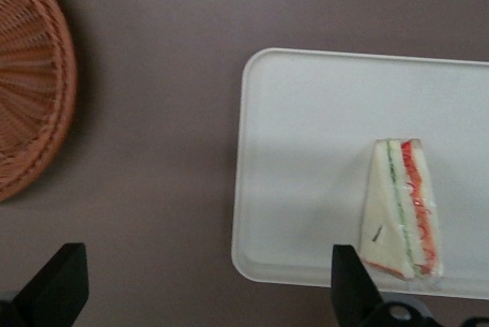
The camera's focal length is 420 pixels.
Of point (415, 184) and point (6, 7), point (415, 184) is higher.
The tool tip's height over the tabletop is 30.3 cm.
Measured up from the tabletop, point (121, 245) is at 0.0 cm.
